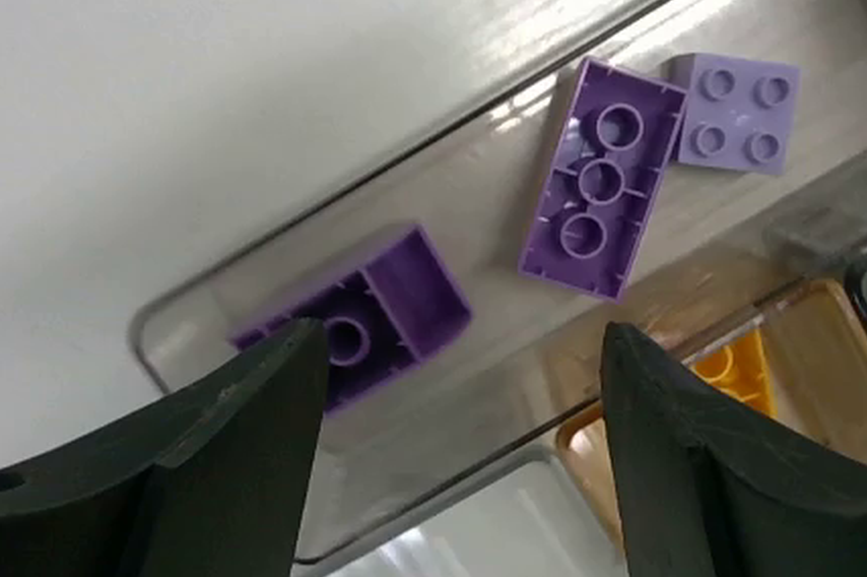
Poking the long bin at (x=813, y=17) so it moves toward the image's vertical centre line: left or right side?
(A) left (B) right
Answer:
(B)
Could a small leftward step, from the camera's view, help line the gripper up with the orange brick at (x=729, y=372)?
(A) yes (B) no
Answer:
(B)
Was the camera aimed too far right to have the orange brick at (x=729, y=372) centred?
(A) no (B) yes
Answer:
(A)
